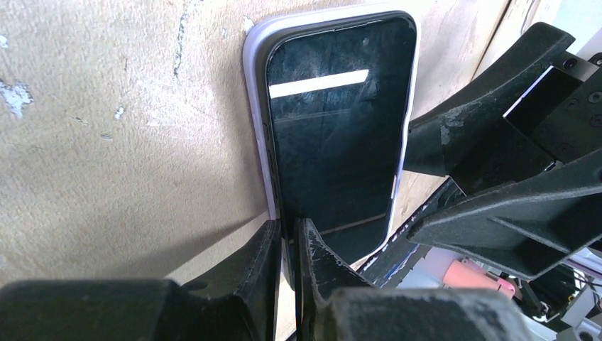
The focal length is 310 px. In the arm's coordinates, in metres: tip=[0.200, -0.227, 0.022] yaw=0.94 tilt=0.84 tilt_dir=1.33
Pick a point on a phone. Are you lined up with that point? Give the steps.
Phone: pixel (331, 58)
Spot straight below the gripper: (266, 209)
Gap right in the picture ≈ 0.015 m
Gap up in the picture ≈ 0.076 m
Picture right, in the arm's axes = (cos(yaw), sin(yaw)) = (cos(0.94), sin(0.94)) = (0.590, 0.808)
Picture up, in the arm's axes = (-sin(yaw), cos(yaw)) = (-0.808, 0.590)
Move = gap right · picture right + gap up · picture up = 0.015 · (0.590, 0.808) + 0.076 · (-0.808, 0.590) = (-0.053, 0.057) m
Goal = tip + move = (0.200, -0.227) + (-0.053, 0.057) = (0.147, -0.170) m
Length of the move = √((-0.053)² + 0.057²) = 0.078 m
Lined up (within 0.02 m)? 0.078 ≥ 0.02, so no
